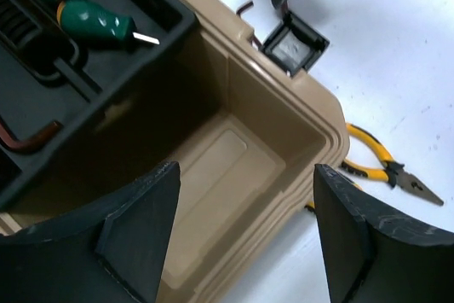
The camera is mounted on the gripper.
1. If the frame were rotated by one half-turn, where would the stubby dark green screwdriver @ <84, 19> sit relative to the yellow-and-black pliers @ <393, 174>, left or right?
right
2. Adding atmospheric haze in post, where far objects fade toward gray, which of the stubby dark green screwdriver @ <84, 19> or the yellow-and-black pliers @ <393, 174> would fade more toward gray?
the yellow-and-black pliers
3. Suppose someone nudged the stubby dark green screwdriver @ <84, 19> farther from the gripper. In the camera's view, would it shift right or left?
left
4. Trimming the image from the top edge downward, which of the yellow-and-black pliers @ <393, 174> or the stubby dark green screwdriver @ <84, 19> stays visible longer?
the yellow-and-black pliers
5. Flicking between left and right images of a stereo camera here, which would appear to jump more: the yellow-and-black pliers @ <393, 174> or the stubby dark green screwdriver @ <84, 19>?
the stubby dark green screwdriver
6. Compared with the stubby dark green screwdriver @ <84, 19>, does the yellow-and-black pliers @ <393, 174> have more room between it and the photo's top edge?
yes
